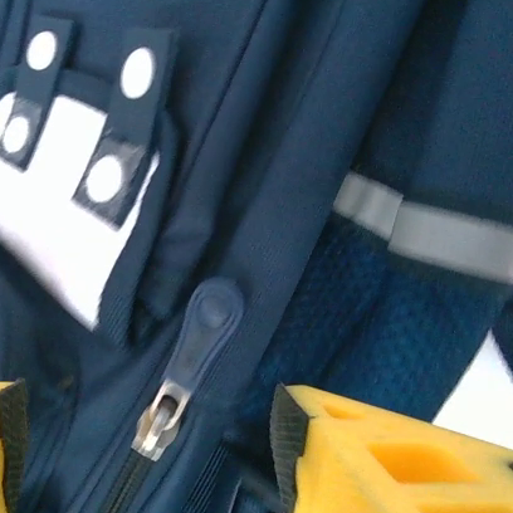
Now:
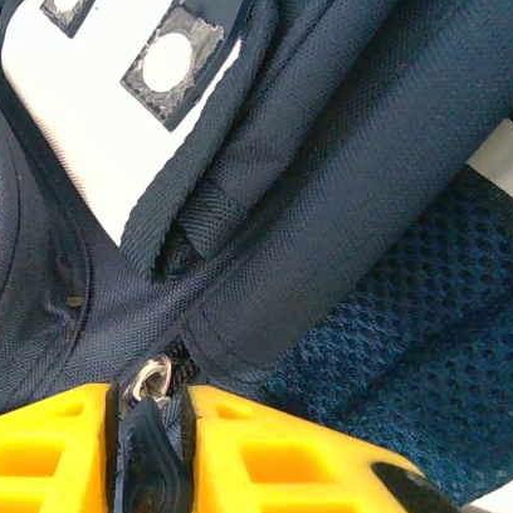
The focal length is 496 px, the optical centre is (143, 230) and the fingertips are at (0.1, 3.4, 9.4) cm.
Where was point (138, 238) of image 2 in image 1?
[110, 315]
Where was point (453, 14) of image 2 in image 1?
[293, 116]
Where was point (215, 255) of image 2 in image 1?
[173, 317]
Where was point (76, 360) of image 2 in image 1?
[75, 432]
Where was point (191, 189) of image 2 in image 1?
[143, 269]
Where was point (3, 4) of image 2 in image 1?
out of view
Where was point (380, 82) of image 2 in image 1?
[260, 167]
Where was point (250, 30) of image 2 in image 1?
[163, 147]
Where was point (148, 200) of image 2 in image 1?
[112, 284]
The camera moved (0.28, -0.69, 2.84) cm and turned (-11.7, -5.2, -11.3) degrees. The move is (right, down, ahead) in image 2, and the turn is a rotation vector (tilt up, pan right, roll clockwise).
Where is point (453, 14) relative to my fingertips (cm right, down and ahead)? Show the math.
Match in image 1: (293, 116)
Lens distortion: small
Corrected for the turn = (293, 116) rotated by (11.7, 5.2, 11.3) degrees = (388, 38)
Shift in x = 388 − 453 = -65 px
Pixels from centre = 388 − 143 = 245 px
Depth = (focal length × move right − pixels from centre × move ahead) ÷ shift = (496 × 0.28 − 245 × 2.84) ÷ (-65) = (138.88 − 695.8) ÷ (-65) = -556.92 ÷ (-65) = 8.6 cm
Right of the camera = (x − centre x) × depth ÷ focal length = (453 − 143) × 8.6 ÷ 496 = 5.4 cm
Down from the camera = (y − centre y) × depth ÷ focal length = (14 − 230) × 8.6 ÷ 496 = -3.7 cm
From the fingertips = (right, down, depth) − fingertips = (5.4, -3.7, 8.6) − (0.1, 3.4, 9.4) = (5.3, -7.1, -0.8) cm
If I closed now, would that point be between the fingertips? no
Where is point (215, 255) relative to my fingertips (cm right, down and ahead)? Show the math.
Match in image 1: (173, 317)
Lens distortion: small
Corrected for the turn = (173, 317) rotated by (11.7, 5.2, 11.3) degrees = (210, 224)
Shift in y = 224 − 255 = -31 px
Pixels from centre = 224 − 230 = -6 px
Depth = (focal length × move down − pixels from centre × move ahead) ÷ shift = (496 × (-0.69) − (-6) × 2.84) ÷ (-31) = (-342.24 − (-17.04)) ÷ (-31) = -325.2 ÷ (-31) = 10.5 cm
Right of the camera = (x − centre x) × depth ÷ focal length = (215 − 143) × 10.5 ÷ 496 = 1.5 cm
Down from the camera = (y − centre y) × depth ÷ focal length = (255 − 230) × 10.5 ÷ 496 = 0.5 cm
From the fingertips = (right, down, depth) − fingertips = (1.5, 0.5, 10.5) − (0.1, 3.4, 9.4) = (1.4, -2.9, 1.1) cm
If I closed now, would that point be between the fingertips? no
